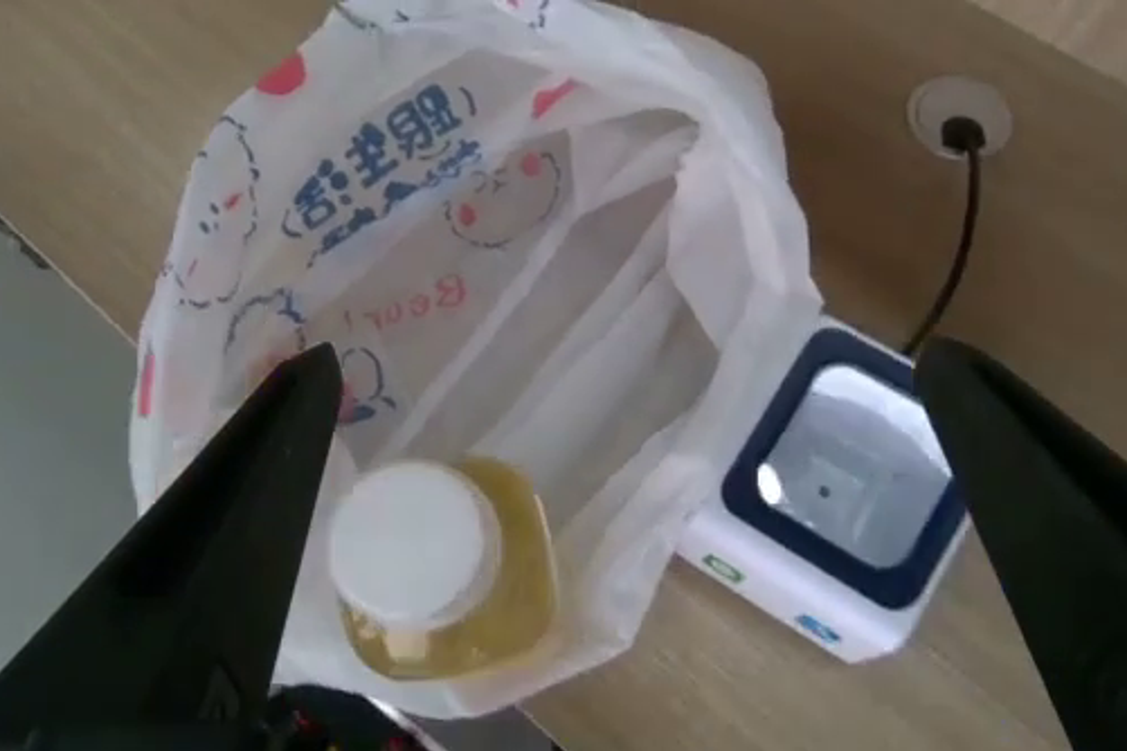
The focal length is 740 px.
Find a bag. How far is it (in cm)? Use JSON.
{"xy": [491, 205], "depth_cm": 39.1}
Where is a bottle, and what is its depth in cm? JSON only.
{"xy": [442, 558], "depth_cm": 16.3}
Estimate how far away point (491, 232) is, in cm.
38.7
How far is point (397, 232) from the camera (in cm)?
37.7
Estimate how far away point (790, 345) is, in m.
0.287
